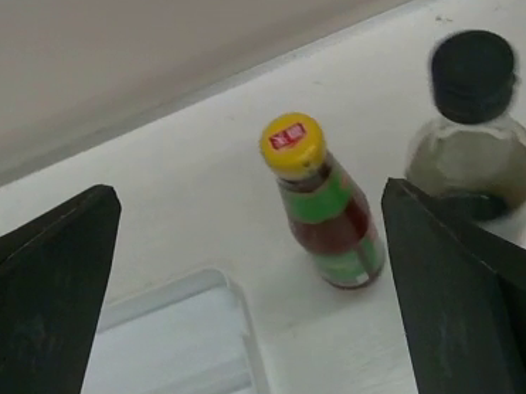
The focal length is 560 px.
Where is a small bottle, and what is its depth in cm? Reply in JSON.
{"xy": [326, 206], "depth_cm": 31.0}
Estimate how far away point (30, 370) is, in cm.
9.5
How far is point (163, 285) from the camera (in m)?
0.429
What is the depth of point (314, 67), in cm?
54.6
